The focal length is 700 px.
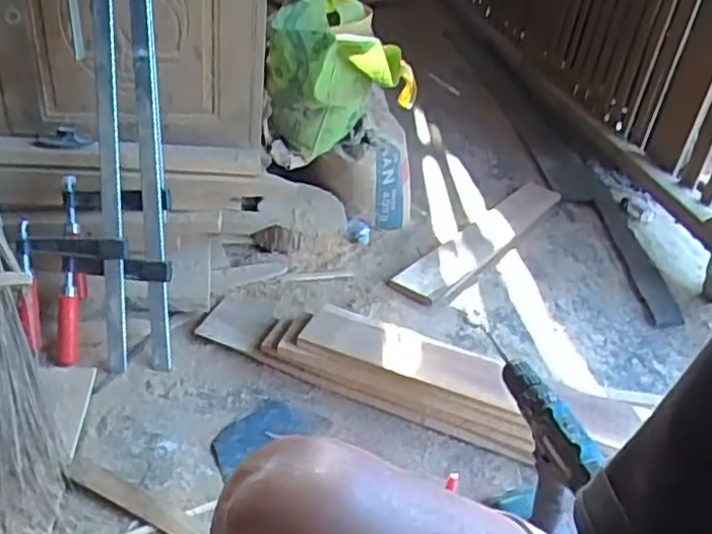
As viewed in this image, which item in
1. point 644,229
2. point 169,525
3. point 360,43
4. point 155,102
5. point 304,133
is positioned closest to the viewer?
point 169,525

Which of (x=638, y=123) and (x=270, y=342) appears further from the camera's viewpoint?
(x=638, y=123)

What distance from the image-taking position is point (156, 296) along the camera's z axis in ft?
3.443

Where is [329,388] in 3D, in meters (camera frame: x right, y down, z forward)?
(-0.039, 0.181, 1.039)

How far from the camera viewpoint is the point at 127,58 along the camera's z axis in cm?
108.0

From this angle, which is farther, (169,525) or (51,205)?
(51,205)

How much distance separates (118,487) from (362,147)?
0.730 meters

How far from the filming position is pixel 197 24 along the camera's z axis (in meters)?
1.152

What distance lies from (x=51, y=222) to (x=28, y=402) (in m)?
0.329

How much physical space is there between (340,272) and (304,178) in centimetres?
19.7

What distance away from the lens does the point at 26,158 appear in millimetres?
1070

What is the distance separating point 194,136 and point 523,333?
67.1cm

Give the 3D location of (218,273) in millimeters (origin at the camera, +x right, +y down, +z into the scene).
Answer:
(-238, 11, 1207)

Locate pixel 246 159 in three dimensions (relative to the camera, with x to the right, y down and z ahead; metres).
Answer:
(-0.182, -0.177, 1.153)

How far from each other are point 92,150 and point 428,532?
88.7cm

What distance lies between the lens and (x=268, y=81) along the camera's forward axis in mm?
1254

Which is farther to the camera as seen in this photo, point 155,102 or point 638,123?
point 638,123

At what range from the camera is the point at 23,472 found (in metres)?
0.859

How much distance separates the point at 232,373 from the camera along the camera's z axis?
1062 millimetres

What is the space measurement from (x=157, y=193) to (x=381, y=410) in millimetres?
458

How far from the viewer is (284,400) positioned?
3.357 feet

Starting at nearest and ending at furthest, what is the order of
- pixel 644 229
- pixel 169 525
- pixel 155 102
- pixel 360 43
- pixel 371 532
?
pixel 371 532 < pixel 169 525 < pixel 155 102 < pixel 360 43 < pixel 644 229

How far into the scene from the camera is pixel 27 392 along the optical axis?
89.9 cm
